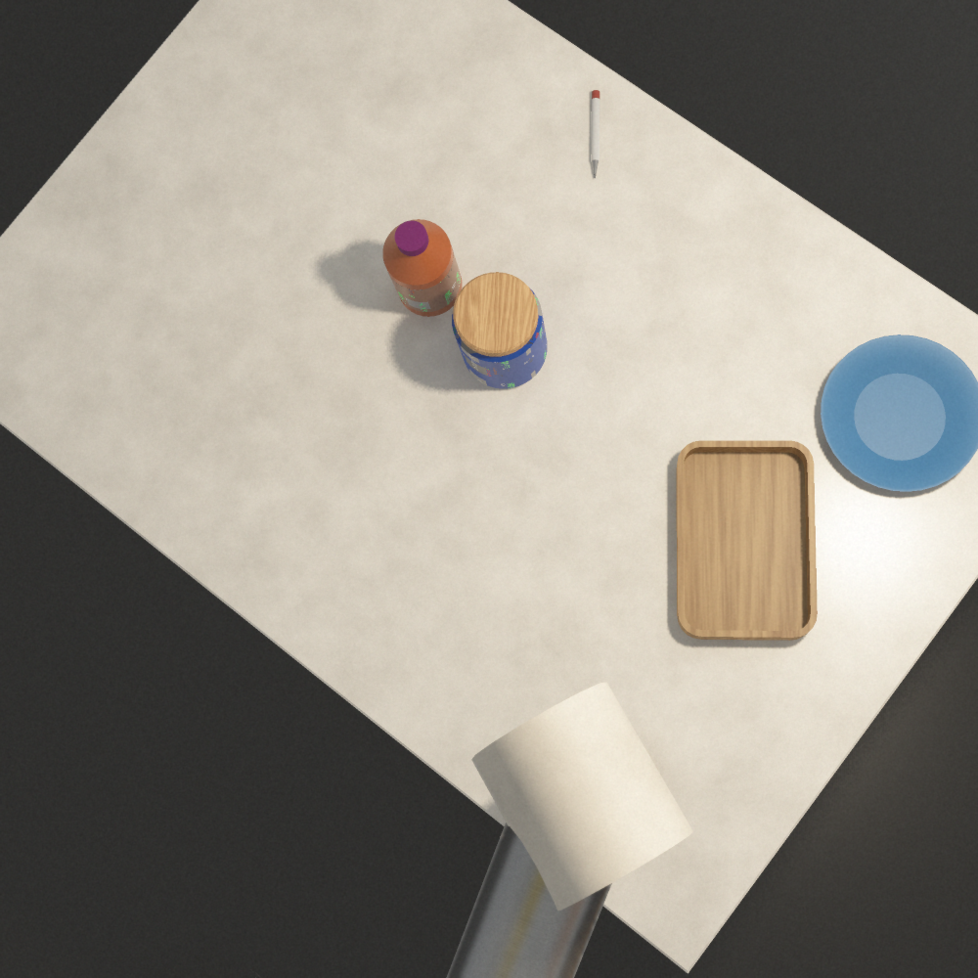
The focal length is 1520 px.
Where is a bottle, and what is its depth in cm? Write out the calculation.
Location: (422, 267)
Edge pixels: (391, 278), (455, 257)
Size in the image = sqrt((455 - 391)^2 + (278 - 257)^2) = 67 px
Actual size: about 6.3 cm
Distance = focal length * actual size / size in the image = 1520 * 6.3 / 67 = 142.9 cm
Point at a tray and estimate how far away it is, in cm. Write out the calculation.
Location: (746, 540)
Edge pixels: (745, 440), (747, 638)
Size in the image = sqrt((747 - 745)^2 + (638 - 440)^2) = 198 px
Actual size: about 18.8 cm
Distance = focal length * actual size / size in the image = 1520 * 18.8 / 198 = 144.3 cm
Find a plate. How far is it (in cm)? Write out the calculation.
Location: (902, 413)
Edge pixels: (899, 334), (899, 490)
Size in the image = 490 - 334 = 156 px
Actual size: about 15.1 cm
Distance = focal length * actual size / size in the image = 1520 * 15.1 / 156 = 147.1 cm
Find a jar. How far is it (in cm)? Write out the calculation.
Location: (500, 330)
Edge pixels: (455, 339), (543, 321)
Size in the image = sqrt((543 - 455)^2 + (339 - 321)^2) = 90 px
Actual size: about 8.2 cm
Distance = focal length * actual size / size in the image = 1520 * 8.2 / 90 = 138.5 cm
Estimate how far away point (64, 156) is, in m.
2.639
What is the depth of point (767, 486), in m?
1.458
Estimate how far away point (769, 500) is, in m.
1.455
